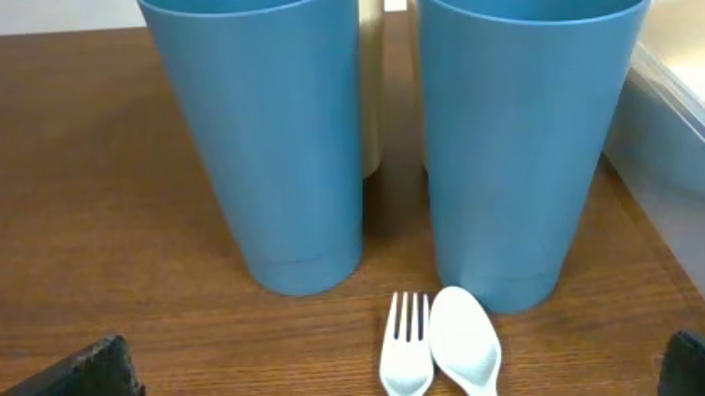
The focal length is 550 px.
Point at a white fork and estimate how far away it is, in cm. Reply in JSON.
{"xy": [405, 351], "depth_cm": 26.7}
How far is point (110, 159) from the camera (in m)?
0.408
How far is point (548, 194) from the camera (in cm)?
23.2
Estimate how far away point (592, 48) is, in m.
0.182
